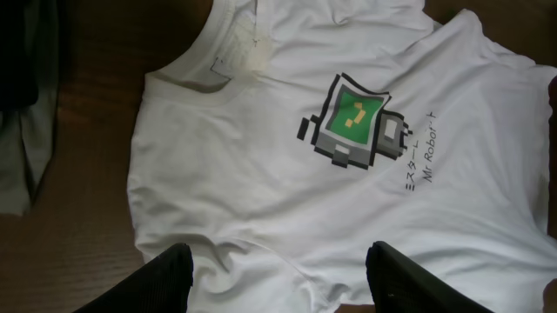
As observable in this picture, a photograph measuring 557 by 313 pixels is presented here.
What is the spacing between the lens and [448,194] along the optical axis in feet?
1.30

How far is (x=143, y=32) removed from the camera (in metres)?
0.26

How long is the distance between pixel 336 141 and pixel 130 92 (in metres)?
0.22

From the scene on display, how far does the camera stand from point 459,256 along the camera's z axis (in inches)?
15.46

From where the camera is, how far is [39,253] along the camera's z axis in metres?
0.22

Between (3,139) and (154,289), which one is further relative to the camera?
(3,139)

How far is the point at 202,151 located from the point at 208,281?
0.405 ft

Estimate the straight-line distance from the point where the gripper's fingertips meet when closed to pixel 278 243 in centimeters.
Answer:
20.7

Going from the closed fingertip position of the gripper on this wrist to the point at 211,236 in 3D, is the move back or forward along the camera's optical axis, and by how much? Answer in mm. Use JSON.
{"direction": "forward", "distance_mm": 176}

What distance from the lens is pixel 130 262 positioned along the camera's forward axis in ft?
0.80

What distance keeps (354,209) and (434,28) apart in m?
0.31

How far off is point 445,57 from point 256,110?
0.31 meters

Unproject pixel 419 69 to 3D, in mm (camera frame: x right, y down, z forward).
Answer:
(197, -123, 397)

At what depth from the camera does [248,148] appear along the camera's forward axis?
0.957ft

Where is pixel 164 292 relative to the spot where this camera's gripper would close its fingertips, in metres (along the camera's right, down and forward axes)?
(-0.030, 0.002, -0.021)

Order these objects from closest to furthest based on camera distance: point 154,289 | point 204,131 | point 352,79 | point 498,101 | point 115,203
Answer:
1. point 154,289
2. point 115,203
3. point 204,131
4. point 352,79
5. point 498,101

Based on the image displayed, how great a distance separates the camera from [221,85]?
287mm

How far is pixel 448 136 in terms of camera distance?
408 mm

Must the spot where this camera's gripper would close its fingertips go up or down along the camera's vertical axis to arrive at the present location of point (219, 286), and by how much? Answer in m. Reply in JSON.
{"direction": "down", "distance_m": 0.091}

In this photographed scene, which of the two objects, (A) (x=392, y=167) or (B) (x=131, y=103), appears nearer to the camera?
(B) (x=131, y=103)

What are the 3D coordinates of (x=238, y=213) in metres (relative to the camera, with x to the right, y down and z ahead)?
(-0.042, 0.056, 0.283)

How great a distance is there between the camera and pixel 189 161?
269 mm

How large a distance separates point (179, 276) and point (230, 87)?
0.23 m

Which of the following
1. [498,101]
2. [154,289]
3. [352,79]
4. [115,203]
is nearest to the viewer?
[154,289]

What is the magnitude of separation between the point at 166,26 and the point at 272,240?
0.24m

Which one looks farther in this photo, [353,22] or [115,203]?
[353,22]

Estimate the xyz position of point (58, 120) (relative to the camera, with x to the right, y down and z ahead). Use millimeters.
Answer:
(-184, -30, 231)
